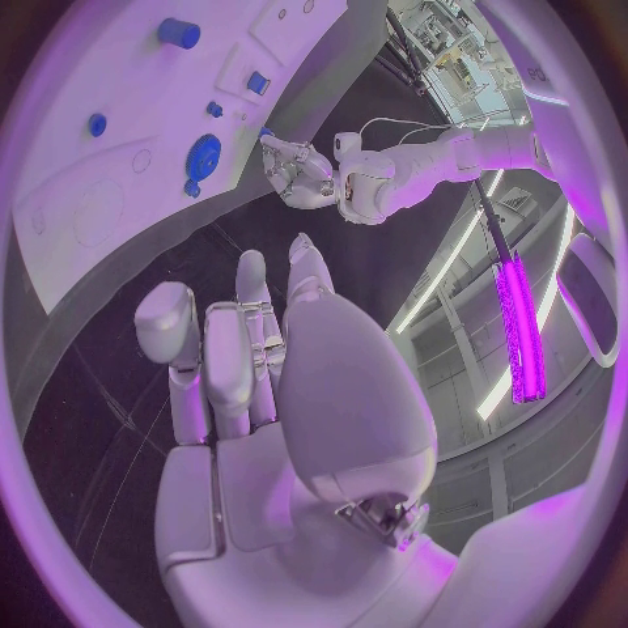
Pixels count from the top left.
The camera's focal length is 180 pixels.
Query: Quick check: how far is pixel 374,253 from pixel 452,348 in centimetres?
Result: 221.9 cm
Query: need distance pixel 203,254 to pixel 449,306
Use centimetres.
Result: 305.6 cm
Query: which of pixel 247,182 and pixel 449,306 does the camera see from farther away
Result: pixel 449,306
